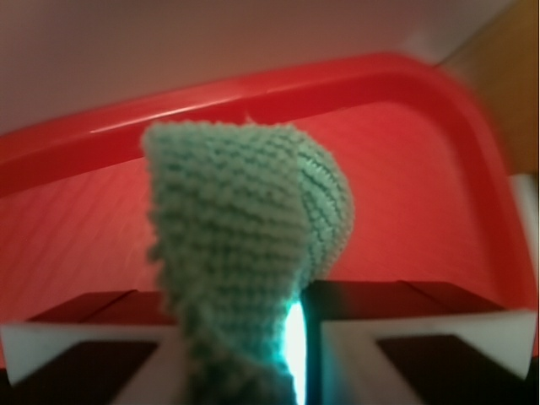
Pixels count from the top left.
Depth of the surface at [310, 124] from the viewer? 148 millimetres
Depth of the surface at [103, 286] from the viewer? 121 millimetres
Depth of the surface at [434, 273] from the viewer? 148 millimetres
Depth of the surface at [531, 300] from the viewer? 145 millimetres
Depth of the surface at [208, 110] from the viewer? 130 millimetres
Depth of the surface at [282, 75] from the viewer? 139 millimetres
